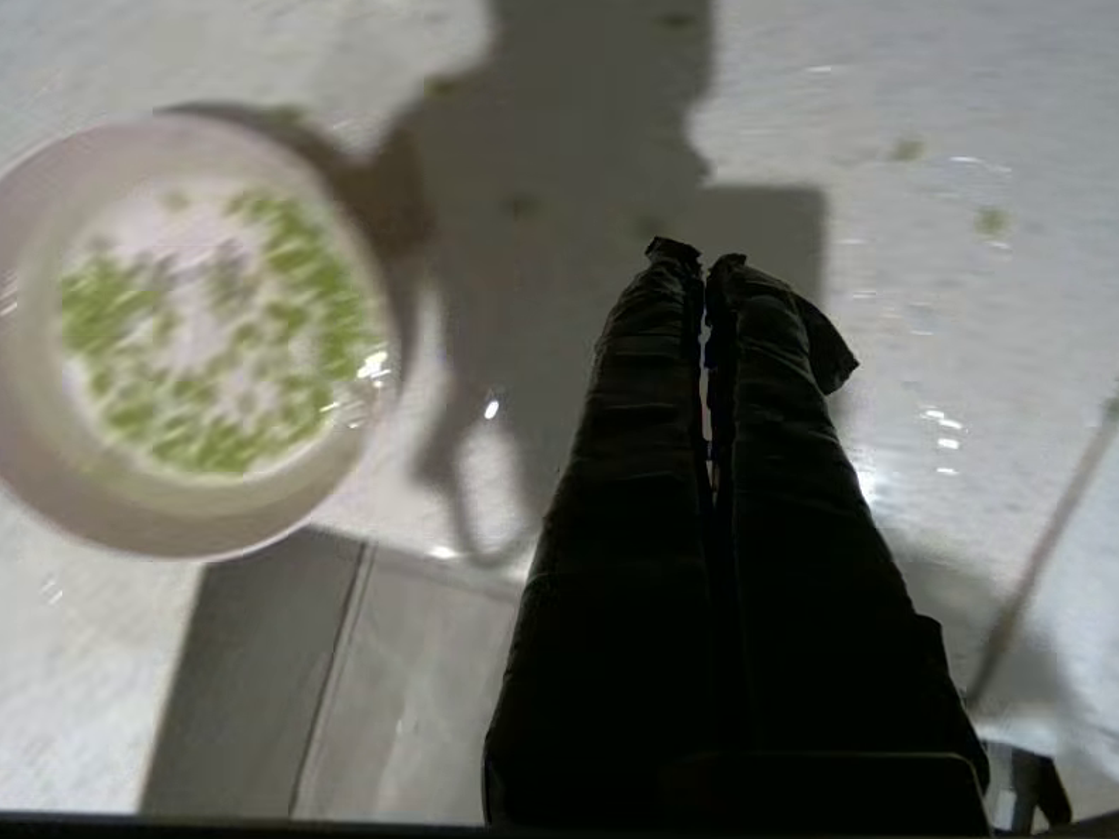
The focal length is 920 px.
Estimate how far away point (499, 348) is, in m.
0.305
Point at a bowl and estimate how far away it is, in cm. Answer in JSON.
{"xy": [166, 332], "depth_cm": 28.3}
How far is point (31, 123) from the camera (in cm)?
28.4
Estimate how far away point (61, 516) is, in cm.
25.7
